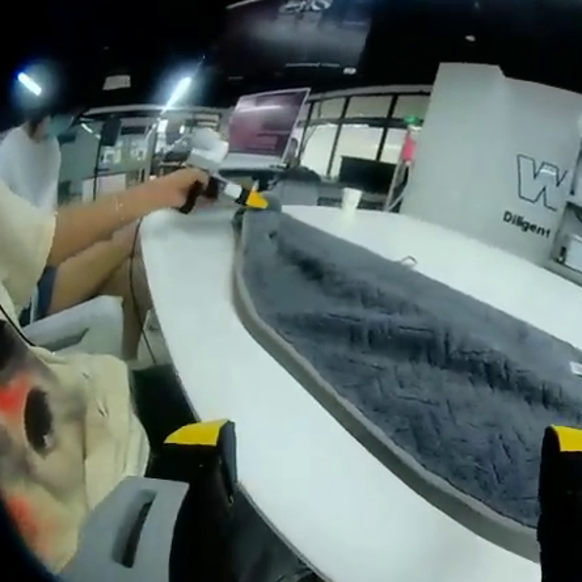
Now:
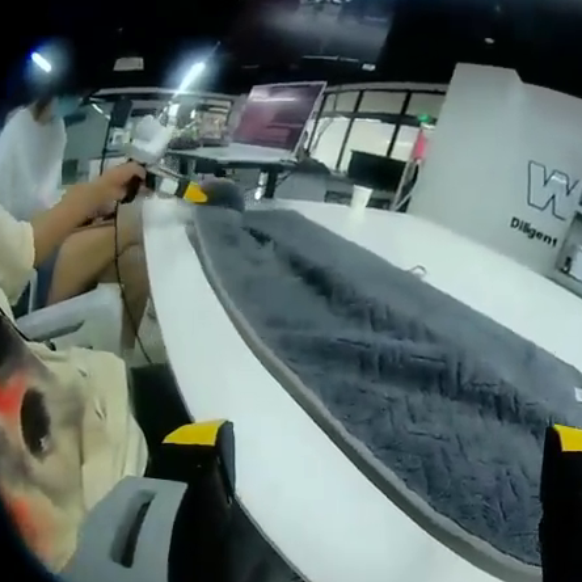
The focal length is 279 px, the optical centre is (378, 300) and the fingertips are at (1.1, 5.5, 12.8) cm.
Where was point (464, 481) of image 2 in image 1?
[454, 442]
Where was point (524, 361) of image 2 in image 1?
[517, 339]
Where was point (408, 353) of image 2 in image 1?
[396, 325]
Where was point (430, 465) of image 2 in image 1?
[418, 427]
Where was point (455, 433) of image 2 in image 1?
[445, 398]
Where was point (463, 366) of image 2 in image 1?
[451, 336]
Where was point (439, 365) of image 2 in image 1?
[427, 334]
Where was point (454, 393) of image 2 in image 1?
[442, 362]
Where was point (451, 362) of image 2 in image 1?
[438, 332]
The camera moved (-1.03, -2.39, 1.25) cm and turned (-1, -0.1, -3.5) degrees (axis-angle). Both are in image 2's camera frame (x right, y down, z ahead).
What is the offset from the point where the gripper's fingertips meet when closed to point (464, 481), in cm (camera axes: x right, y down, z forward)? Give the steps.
In image 1: (454, 442)
Lens distortion: too large to triangulate
Estimated depth ~ 13.7 cm
Right of the camera ~ 5.2 cm
Down from the camera ~ 11.0 cm
Offset = (right, down, depth) - fingertips = (5.2, 11.0, 13.7) - (1.1, 5.5, 12.8) = (4.1, 5.5, 0.9) cm
Is that point where the fingertips would close? no
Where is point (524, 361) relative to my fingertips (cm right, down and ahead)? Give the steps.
In image 1: (517, 339)
Lens distortion: too large to triangulate
Estimated depth ~ 29.5 cm
Right of the camera ~ 17.5 cm
Down from the camera ~ 7.3 cm
Offset = (right, down, depth) - fingertips = (17.5, 7.3, 29.5) - (1.1, 5.5, 12.8) = (16.4, 1.8, 16.7) cm
Is that point where the fingertips would close? no
